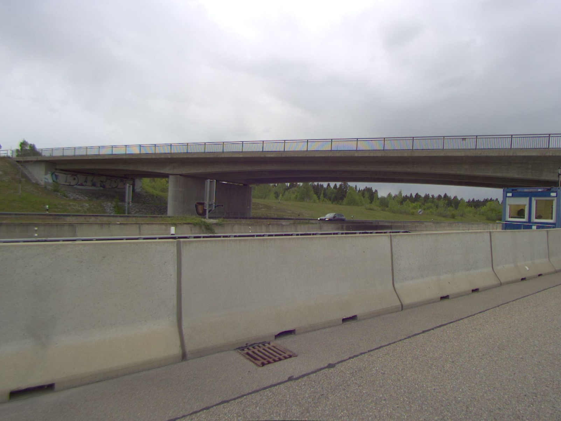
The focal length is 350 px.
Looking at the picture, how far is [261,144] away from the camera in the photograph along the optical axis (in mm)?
36719

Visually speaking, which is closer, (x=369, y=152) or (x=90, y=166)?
(x=369, y=152)

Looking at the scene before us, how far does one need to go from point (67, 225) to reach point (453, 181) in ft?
126

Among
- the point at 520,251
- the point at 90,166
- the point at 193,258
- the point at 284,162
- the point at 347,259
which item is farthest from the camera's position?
the point at 90,166

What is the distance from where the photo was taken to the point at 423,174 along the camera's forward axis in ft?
120

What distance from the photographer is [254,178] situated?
151ft

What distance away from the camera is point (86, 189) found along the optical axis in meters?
56.0

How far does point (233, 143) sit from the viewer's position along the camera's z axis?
38249mm

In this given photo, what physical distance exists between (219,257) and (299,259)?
1134 mm

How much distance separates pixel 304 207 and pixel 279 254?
7354cm

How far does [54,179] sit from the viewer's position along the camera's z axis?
53962 millimetres

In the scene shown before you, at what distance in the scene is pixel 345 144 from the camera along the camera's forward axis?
1302 inches

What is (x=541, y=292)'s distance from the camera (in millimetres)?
6703

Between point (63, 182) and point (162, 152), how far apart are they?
23.2m

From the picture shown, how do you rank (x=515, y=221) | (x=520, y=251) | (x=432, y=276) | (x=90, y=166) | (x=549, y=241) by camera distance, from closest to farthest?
(x=432, y=276)
(x=520, y=251)
(x=549, y=241)
(x=515, y=221)
(x=90, y=166)

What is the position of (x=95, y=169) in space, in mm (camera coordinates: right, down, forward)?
(-30494, -6430, 57753)

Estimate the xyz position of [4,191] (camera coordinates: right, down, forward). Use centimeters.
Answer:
(-3560, -233, 4541)

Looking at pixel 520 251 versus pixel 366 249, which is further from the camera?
pixel 520 251

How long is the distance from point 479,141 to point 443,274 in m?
26.7

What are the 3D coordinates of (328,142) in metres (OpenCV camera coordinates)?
(4.66, -6.36, 33.79)

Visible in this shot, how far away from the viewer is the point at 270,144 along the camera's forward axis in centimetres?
3639

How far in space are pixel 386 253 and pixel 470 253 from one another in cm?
267
